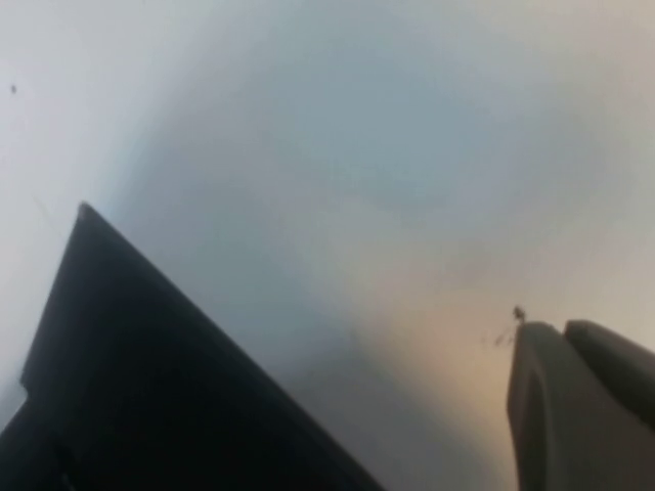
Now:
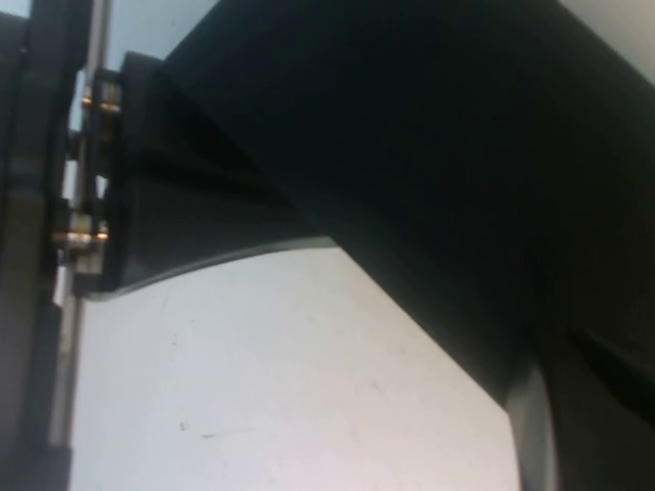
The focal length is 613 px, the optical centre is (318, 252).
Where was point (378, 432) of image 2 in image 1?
out of view
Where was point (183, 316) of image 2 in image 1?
out of view
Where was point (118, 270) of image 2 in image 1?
moved
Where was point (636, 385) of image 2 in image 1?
on the gripper
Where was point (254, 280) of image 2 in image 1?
out of view
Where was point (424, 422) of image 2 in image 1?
out of view
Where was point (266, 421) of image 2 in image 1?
out of view
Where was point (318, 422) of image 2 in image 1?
out of view
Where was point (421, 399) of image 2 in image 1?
out of view
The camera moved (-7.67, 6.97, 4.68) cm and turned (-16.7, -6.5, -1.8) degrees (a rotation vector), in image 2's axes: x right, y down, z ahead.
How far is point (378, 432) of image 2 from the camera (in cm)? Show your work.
Match in image 1: out of view, so can't triangulate
Estimated depth ≈ 20.9 cm
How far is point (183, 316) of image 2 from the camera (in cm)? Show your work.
Match in image 1: out of view, so can't triangulate
Estimated depth ≈ 23.1 cm
